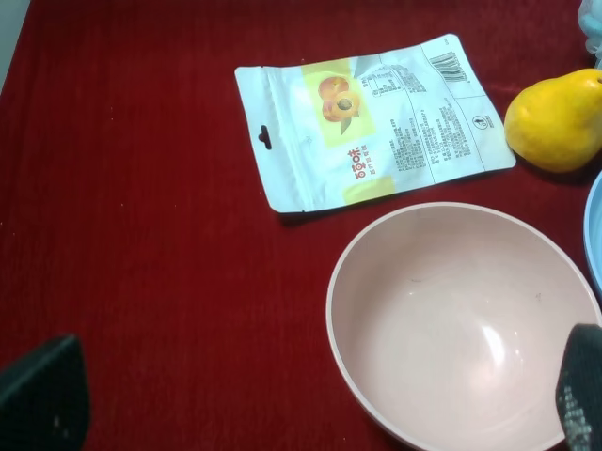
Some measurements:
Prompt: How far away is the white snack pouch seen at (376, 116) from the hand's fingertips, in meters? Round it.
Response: The white snack pouch seen at (376, 116) sits 0.35 meters from the gripper's fingertips.

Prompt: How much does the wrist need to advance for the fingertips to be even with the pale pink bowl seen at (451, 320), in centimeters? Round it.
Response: For the fingertips to be even with the pale pink bowl seen at (451, 320), the arm must advance 22 centimeters.

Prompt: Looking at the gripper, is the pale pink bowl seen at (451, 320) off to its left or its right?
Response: To center on the pale pink bowl seen at (451, 320), the arm must translate right.

